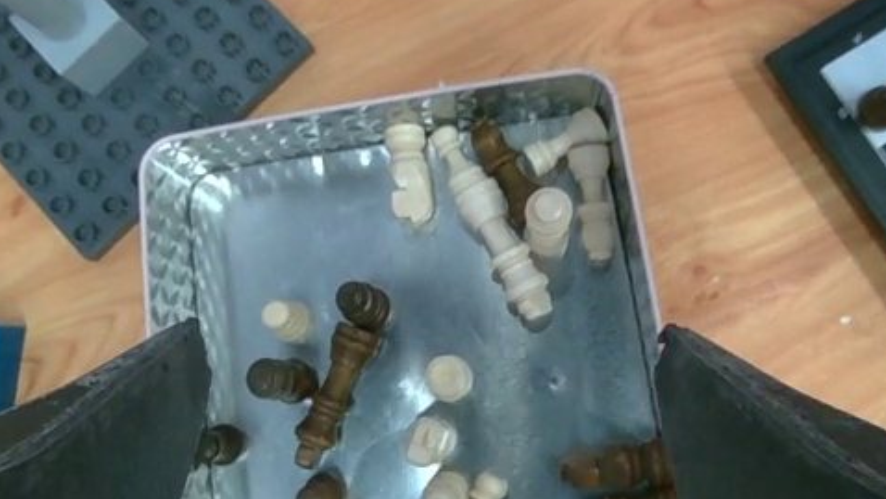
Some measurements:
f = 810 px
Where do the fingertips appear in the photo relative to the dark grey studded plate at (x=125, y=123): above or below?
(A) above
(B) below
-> B
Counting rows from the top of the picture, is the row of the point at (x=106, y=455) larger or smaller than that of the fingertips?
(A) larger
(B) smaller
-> A
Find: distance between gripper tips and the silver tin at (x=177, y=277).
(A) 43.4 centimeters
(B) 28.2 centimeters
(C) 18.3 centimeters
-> C
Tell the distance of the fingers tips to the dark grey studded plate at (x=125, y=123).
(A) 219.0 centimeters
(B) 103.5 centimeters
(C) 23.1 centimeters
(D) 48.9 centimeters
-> C
